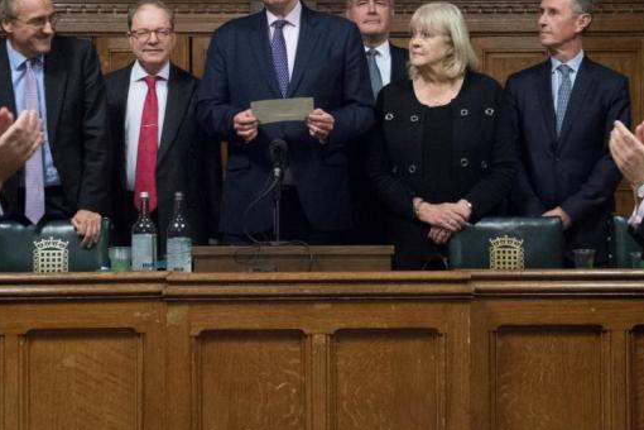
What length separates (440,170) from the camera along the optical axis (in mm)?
5337

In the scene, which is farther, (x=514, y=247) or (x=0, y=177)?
(x=514, y=247)

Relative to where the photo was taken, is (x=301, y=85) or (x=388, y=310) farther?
(x=301, y=85)

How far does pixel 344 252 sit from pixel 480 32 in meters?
2.96

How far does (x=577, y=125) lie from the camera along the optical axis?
18.4 ft

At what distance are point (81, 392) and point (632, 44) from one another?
13.0 feet

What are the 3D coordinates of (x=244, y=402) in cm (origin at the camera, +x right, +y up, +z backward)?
(-23, -56, -436)

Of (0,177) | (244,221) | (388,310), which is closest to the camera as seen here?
(0,177)

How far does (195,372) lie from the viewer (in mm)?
4358

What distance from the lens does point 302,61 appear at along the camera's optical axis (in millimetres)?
5449

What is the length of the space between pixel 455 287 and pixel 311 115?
996mm

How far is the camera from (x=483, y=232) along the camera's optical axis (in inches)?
193

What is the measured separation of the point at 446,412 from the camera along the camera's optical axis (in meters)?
4.37

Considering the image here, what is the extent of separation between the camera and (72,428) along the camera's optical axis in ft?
14.3

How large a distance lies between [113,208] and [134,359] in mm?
1313

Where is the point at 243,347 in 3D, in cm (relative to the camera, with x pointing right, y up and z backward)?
(-24, -40, -438)

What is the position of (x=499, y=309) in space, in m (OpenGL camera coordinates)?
(0.55, -0.29, -4.54)

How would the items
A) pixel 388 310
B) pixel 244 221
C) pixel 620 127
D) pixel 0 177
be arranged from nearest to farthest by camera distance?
pixel 0 177
pixel 620 127
pixel 388 310
pixel 244 221

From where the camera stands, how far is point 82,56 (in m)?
5.51

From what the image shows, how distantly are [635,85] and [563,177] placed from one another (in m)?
1.94

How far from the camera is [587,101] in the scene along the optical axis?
18.5 feet

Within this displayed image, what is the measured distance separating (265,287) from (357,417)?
47cm
